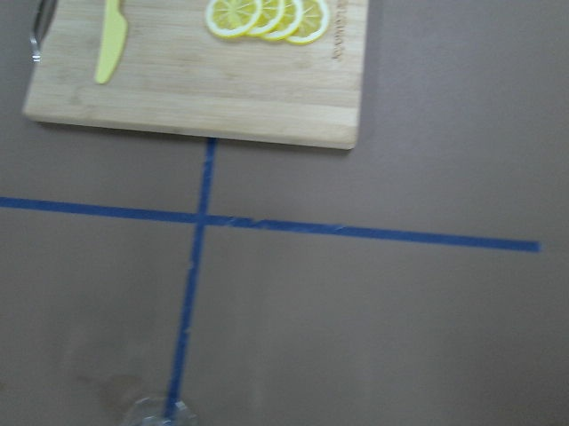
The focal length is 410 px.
the point at (451,108) depth from viewpoint: 42.0 cm
measured depth of the point at (198,147): 41.5 cm
range to the point at (203,212): 40.1 cm
the point at (461,238) distance from the point at (451,108): 13.4 cm
the point at (461,238) depth (from camera): 39.3 cm
range to the point at (86,312): 38.3 cm
range the point at (115,331) to the point at (203,212): 13.6 cm
